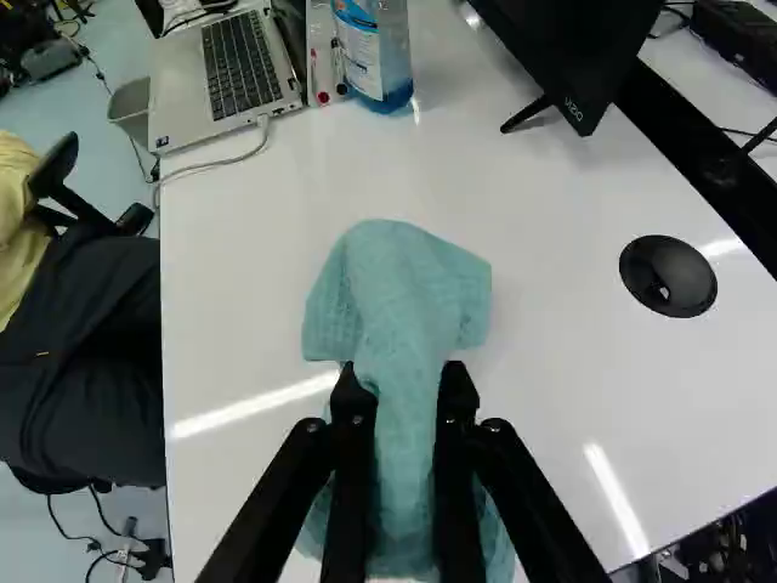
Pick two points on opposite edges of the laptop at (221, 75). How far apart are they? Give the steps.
Actual size: about 25.4 cm
Edge pixels: (150, 99), (305, 47)
Apparent size = sqrt((305 - 150)^2 + (99 - 47)^2) = 163 px
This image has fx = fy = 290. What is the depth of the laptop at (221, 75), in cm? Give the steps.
Depth = focal length * actual size / apparent size = 290 * 25.4 / 163 = 45.2 cm
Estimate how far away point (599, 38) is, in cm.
24.7
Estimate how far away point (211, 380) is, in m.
0.28
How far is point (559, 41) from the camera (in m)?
0.29
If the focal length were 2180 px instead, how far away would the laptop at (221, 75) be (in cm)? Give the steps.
Depth = focal length * actual size / apparent size = 2180 * 25.4 / 163 = 339.7 cm
